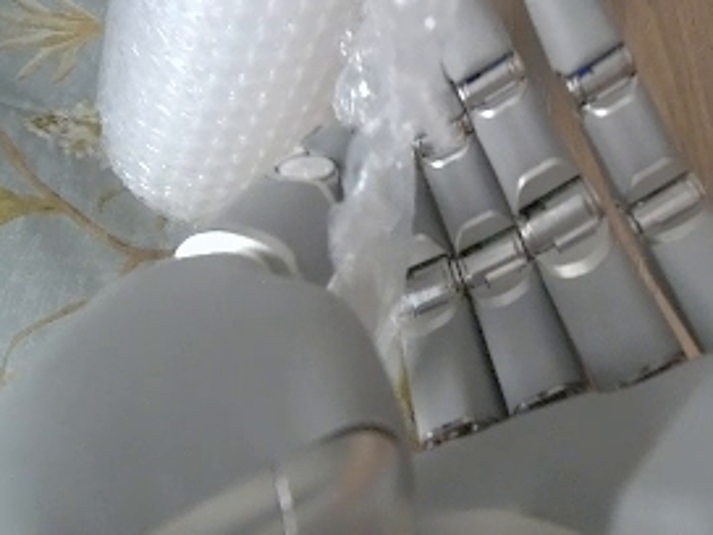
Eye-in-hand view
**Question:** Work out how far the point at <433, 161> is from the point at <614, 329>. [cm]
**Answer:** 4.7

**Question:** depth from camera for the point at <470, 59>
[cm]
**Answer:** 11.2

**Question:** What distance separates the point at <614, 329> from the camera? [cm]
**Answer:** 9.3

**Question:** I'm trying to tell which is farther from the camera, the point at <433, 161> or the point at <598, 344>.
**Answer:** point at <433, 161>

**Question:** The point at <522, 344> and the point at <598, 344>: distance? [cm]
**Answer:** 1.4

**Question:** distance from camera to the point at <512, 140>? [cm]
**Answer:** 10.8

